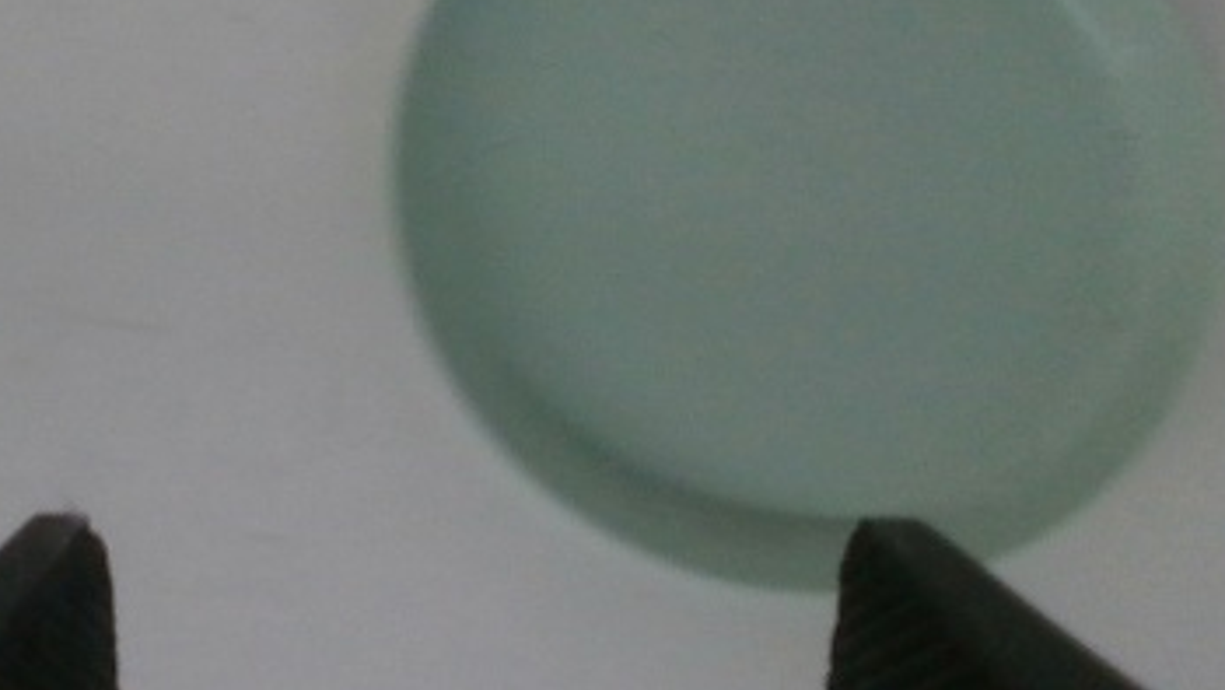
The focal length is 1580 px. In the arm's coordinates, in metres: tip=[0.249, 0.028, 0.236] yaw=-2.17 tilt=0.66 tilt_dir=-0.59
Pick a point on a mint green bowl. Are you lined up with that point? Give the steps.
Mint green bowl: pixel (810, 187)
Going straight down, the gripper lands at: (433, 671)
Error right in the image ≈ 0.088 m
Error up in the image ≈ 0.110 m
Image right, in the arm's axes = (cos(yaw), sin(yaw)) = (cos(-2.17), sin(-2.17)) = (-0.564, -0.826)
Image up, in the arm's axes = (-sin(yaw), cos(yaw)) = (0.826, -0.564)
Move = error right · image right + error up · image up = 0.088 · (-0.564, -0.826) + 0.110 · (0.826, -0.564) = (0.041, -0.135) m
Goal = tip + move = (0.249, 0.028) + (0.041, -0.135) = (0.290, -0.107) m
Distance to move = √(0.041² + (-0.135)²) = 0.141 m
Lined up (within 0.02 m)? 0.141 ≥ 0.02, so no
